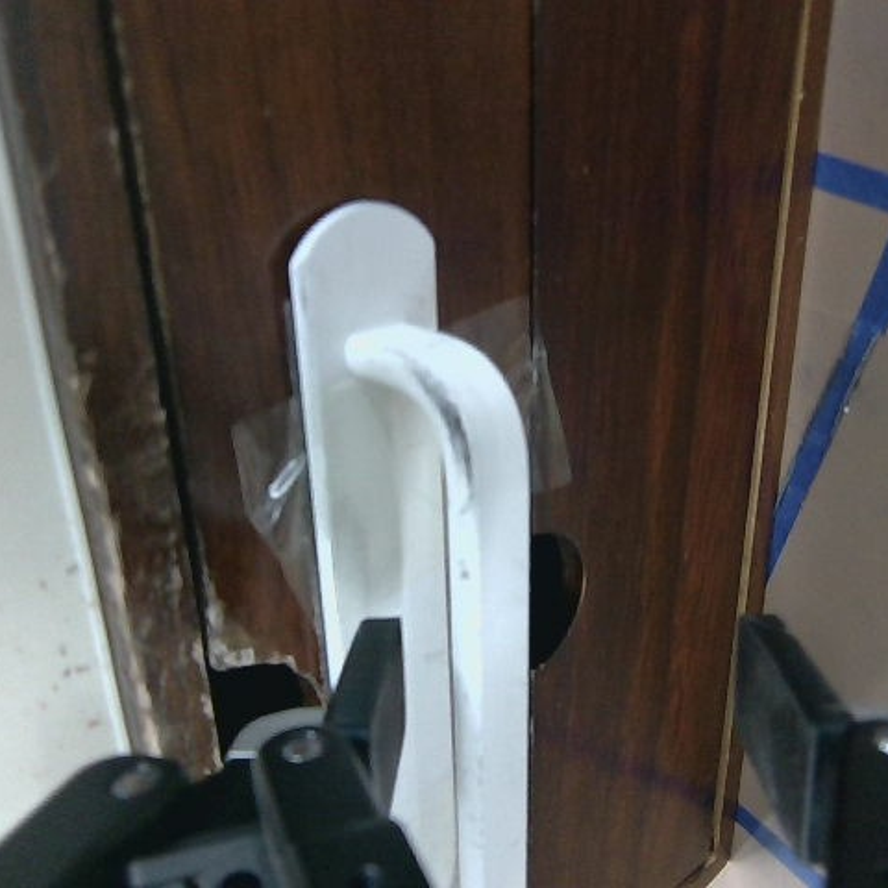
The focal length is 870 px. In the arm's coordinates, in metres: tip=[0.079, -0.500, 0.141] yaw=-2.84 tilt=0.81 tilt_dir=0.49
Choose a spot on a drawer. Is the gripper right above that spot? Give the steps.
Drawer: pixel (642, 280)
Going straight down, the gripper lands at: (568, 651)
Offset right in the picture ~ -0.036 m, ignoring height (the point only appears right of the landing spot because of the viewpoint)
Offset up in the picture ~ 0.056 m
Picture right, in the arm's axes = (cos(yaw), sin(yaw)) = (cos(-2.84), sin(-2.84)) = (-0.955, -0.297)
Picture up, in the arm's axes = (-sin(yaw), cos(yaw)) = (0.297, -0.955)
Move = offset right * picture right + offset up * picture up = -0.036 * (-0.955, -0.297) + 0.056 * (0.297, -0.955) = (0.051, -0.043) m
Goal = tip + move = (0.079, -0.500) + (0.051, -0.043) = (0.130, -0.543) m
Distance to move = sqrt(0.051**2 + (-0.043)**2) = 0.067 m
Lined up (within 0.02 m)? 0.067 >= 0.02, so no
